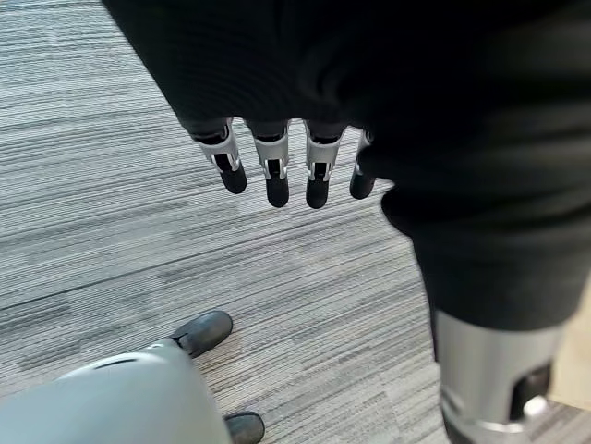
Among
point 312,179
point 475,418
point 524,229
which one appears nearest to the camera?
point 524,229

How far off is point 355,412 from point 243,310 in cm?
31.2

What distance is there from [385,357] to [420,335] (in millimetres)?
102

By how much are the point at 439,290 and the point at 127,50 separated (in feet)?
2.52

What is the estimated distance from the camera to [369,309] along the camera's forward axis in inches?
24.79

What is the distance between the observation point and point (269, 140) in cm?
13.7

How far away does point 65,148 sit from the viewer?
0.54 metres

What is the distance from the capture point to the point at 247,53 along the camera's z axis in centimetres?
6.3

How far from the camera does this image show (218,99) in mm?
79

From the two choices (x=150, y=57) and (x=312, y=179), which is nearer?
(x=150, y=57)

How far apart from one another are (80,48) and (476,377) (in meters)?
0.81

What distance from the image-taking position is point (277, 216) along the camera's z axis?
0.61m

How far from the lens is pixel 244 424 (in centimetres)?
52.2

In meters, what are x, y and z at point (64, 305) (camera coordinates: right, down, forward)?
(-0.412, 0.115, 0.499)

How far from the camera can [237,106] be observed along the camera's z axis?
0.08 meters

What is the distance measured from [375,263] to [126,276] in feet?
1.66

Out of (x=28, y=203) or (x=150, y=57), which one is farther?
(x=28, y=203)

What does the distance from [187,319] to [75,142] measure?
0.40 metres

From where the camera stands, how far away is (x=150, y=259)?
1.781 ft

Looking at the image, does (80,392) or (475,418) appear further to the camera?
(80,392)

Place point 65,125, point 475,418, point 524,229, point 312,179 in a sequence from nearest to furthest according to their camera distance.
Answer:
point 524,229 → point 475,418 → point 312,179 → point 65,125

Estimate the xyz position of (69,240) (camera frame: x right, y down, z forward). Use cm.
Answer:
(-41.7, 0.1, 51.7)

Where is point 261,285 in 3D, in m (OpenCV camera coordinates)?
(-0.081, 0.094, 0.580)
